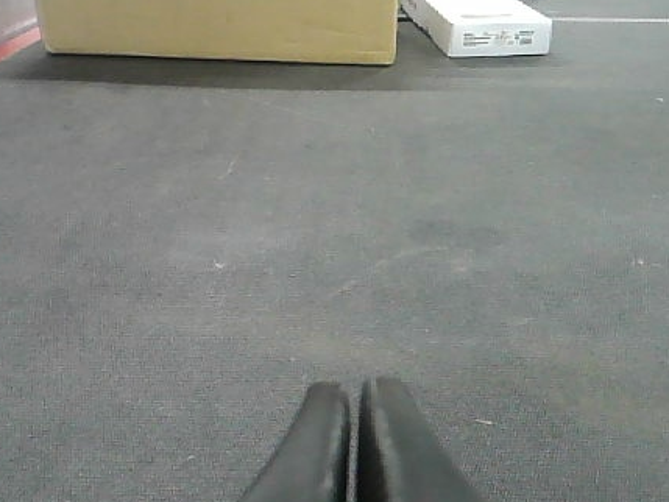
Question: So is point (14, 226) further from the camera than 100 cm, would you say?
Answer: no

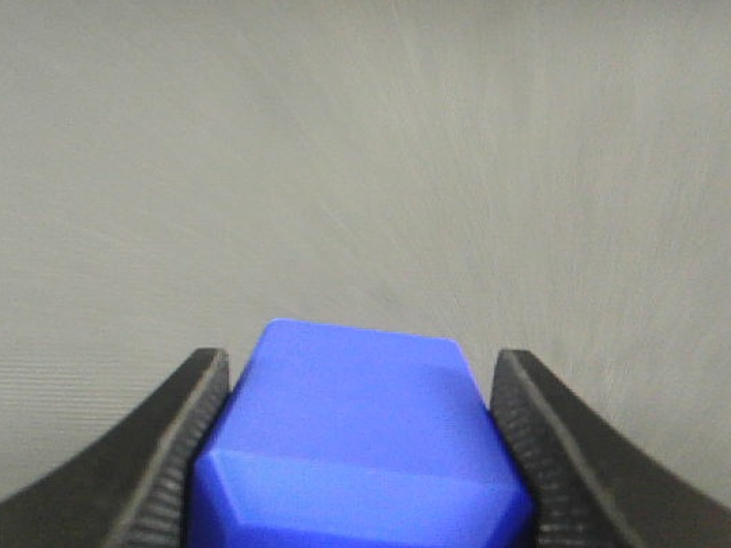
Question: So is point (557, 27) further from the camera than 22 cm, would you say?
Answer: yes

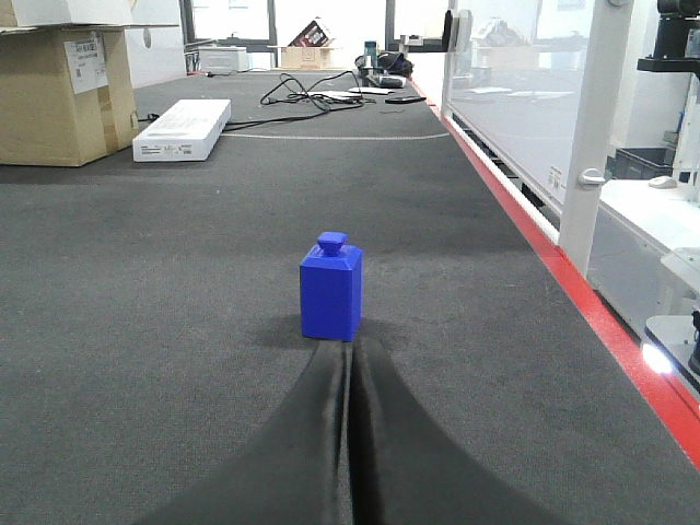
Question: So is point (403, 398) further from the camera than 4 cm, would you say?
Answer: yes

